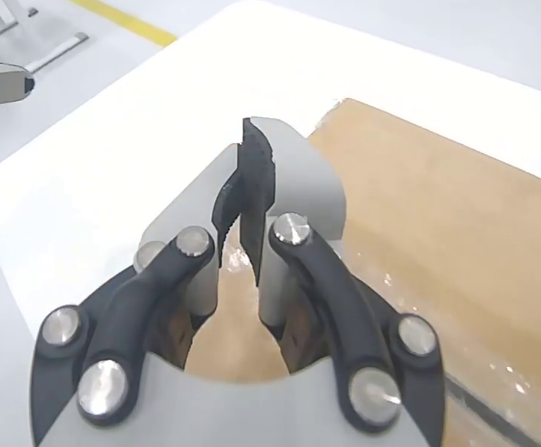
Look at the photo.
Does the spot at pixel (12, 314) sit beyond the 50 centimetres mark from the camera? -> Yep
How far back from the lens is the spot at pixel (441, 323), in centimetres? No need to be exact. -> 17 centimetres or so.
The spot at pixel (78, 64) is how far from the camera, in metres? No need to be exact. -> About 1.64 metres.
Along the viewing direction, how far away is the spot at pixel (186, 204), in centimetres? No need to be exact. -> I'd say 10 centimetres.
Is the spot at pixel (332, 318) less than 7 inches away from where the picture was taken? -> Yep
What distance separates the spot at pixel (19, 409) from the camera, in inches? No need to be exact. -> I'd say 37 inches.
